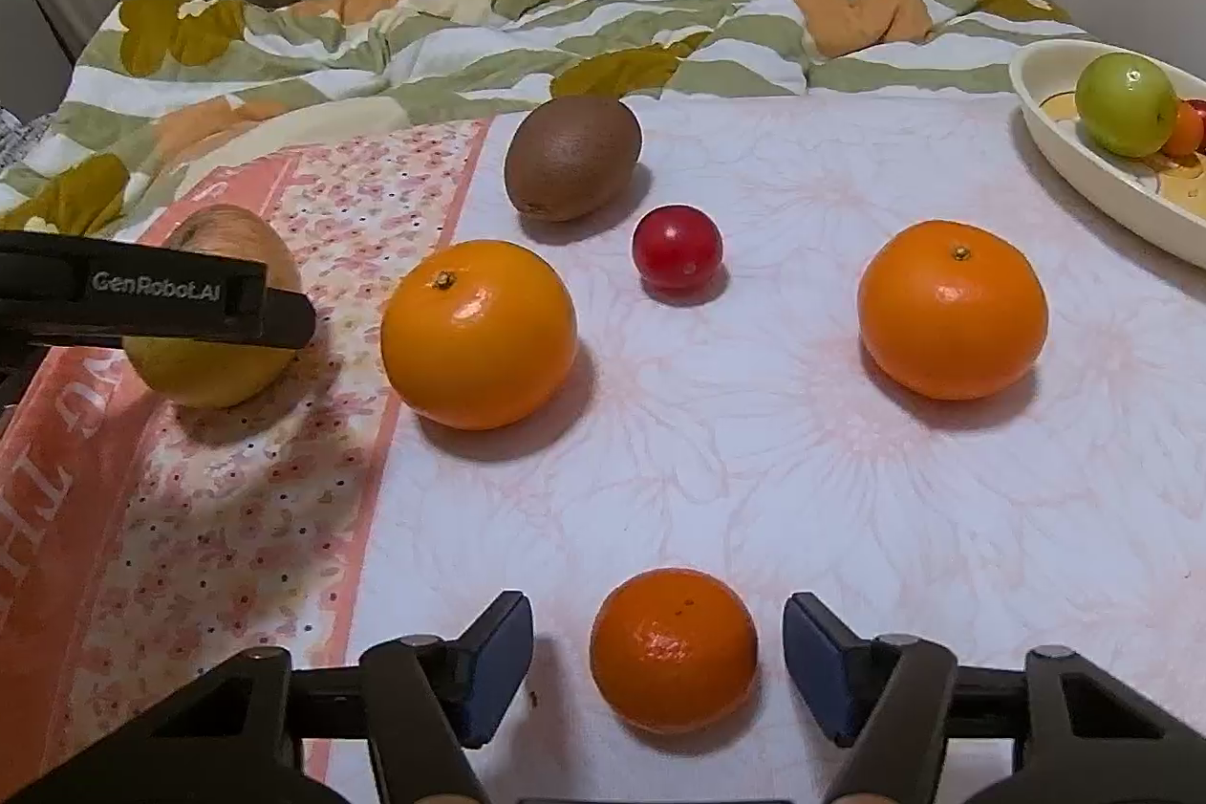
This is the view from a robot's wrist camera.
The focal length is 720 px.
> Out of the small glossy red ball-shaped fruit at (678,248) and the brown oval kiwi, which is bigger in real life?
brown oval kiwi
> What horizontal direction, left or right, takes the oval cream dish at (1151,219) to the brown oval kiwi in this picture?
left
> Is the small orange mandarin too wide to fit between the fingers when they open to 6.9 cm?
no
